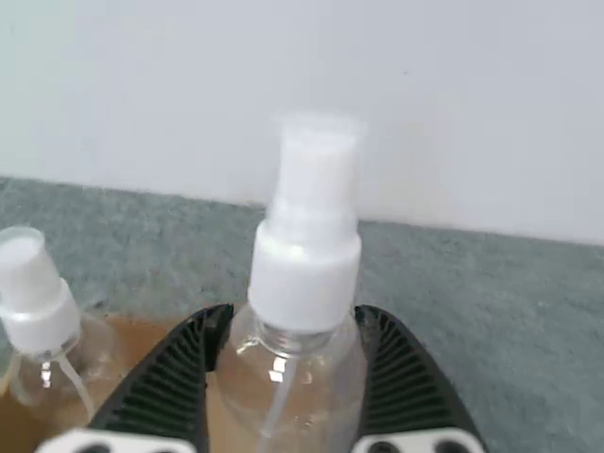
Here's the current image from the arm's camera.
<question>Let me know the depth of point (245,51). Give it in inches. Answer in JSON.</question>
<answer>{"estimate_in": 12.2}</answer>
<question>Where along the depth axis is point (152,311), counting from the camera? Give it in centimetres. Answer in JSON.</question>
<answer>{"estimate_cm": 31.7}</answer>
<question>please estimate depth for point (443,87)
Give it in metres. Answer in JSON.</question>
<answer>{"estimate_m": 0.325}</answer>
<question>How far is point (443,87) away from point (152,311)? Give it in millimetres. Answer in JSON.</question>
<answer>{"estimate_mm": 276}</answer>
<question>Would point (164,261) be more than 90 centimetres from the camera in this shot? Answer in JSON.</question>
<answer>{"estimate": false}</answer>
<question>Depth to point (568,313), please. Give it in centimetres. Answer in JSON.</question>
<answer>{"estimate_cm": 36.7}</answer>
